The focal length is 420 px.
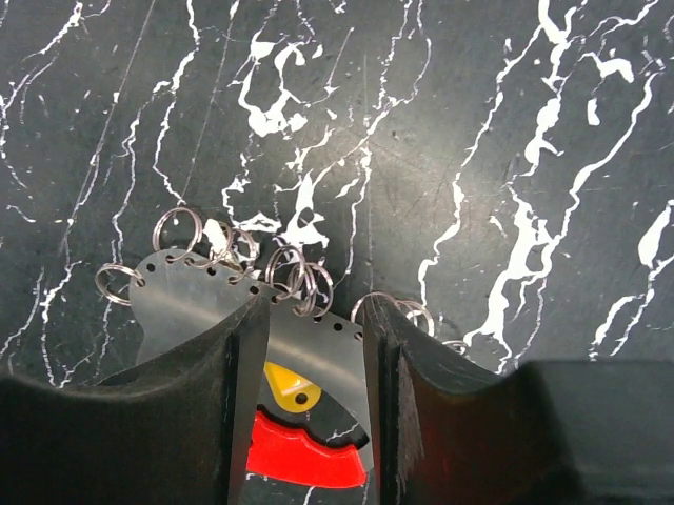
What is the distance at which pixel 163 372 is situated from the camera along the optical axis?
0.252 ft

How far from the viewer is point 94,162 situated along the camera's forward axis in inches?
7.13

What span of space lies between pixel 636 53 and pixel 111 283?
253mm

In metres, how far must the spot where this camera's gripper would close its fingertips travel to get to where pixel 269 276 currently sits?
0.046

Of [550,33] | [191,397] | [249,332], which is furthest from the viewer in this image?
[550,33]

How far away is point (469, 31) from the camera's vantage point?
6.88 inches

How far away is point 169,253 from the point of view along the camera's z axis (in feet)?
0.612

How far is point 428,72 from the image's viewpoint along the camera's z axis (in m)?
0.177

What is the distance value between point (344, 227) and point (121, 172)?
0.102 m

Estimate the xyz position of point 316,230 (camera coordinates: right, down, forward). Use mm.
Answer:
(-10, -11, 186)

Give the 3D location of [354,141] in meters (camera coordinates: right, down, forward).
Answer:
(0.007, -0.050, 0.181)

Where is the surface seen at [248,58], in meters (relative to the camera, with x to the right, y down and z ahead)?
(-0.038, -0.085, 0.176)

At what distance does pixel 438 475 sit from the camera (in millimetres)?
64

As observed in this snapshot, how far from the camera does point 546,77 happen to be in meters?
0.177

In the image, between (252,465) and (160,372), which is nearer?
(160,372)

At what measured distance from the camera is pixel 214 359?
8.5cm

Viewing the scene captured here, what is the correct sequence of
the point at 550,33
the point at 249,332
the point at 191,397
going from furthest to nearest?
1. the point at 550,33
2. the point at 249,332
3. the point at 191,397

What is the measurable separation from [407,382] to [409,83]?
14.1 cm

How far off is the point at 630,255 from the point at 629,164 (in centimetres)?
4.1

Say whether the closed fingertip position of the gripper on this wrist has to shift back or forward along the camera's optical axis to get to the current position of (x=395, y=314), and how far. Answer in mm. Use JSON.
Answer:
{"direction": "back", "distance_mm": 30}

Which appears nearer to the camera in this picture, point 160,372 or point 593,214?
point 160,372

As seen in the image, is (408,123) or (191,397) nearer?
(191,397)

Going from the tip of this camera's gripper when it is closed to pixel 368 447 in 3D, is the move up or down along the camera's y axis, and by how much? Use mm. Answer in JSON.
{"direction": "down", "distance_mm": 75}

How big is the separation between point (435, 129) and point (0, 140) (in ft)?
0.625

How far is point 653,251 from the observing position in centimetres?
18.8

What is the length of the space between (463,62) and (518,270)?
95 mm

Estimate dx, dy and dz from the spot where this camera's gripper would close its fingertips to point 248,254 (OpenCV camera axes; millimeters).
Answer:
(-32, -18, 38)
